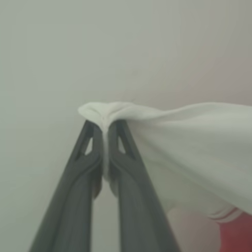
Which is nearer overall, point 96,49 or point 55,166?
point 96,49

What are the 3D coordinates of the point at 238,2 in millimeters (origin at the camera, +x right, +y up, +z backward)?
(119, 130, -262)

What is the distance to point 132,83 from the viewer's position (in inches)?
11.00

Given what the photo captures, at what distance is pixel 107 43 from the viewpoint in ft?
0.861

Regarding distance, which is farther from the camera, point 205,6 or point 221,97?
point 221,97

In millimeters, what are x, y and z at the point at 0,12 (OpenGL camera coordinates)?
(-126, 114, -240)

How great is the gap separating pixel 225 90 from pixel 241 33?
2.52 inches

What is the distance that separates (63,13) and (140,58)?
0.093m

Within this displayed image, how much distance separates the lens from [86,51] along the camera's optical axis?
26.3 centimetres

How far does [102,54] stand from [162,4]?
0.081 metres

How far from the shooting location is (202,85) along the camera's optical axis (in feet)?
0.944

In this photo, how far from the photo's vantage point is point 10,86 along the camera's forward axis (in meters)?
0.267

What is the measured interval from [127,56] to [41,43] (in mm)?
91

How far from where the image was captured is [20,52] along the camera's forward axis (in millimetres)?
256

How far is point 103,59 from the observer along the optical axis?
0.879 ft

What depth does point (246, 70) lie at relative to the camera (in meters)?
0.288
